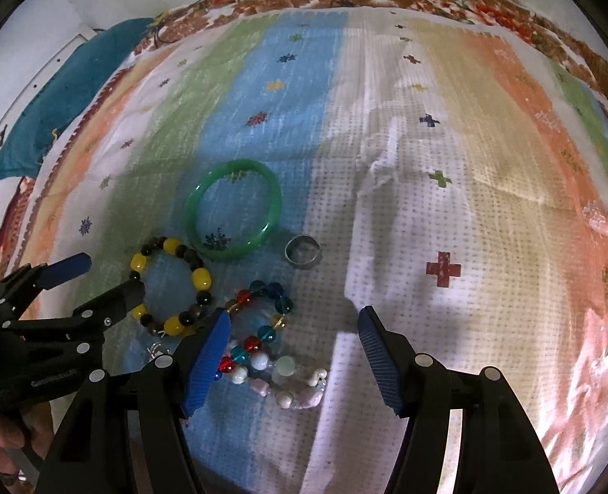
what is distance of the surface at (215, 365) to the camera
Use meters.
0.089 meters

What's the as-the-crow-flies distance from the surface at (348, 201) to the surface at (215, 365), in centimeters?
11.3 centimeters

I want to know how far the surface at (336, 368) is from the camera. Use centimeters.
11.4 centimeters

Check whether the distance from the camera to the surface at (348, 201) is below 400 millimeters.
yes

